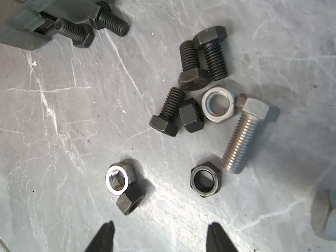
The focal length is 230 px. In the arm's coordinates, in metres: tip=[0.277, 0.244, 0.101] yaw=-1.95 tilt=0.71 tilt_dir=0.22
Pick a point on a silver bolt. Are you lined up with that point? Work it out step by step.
Silver bolt: at (247, 133)
Going straight down, the gripper lands at: (204, 190)
Error right in the image ≈ 0.030 m
Error up in the image ≈ 0.038 m
Image right, in the arm's axes = (cos(yaw), sin(yaw)) = (cos(-1.95), sin(-1.95)) = (-0.370, -0.929)
Image up, in the arm's axes = (-sin(yaw), cos(yaw)) = (0.929, -0.370)
Move = error right × image right + error up × image up = 0.030 × (-0.370, -0.929) + 0.038 × (0.929, -0.370) = (0.024, -0.042) m
Target = tip + move = (0.277, 0.244) + (0.024, -0.042) = (0.301, 0.202) m
Distance to move = √(0.024² + (-0.042)²) = 0.048 m
Lined up (within 0.02 m)? 0.048 ≥ 0.02, so no
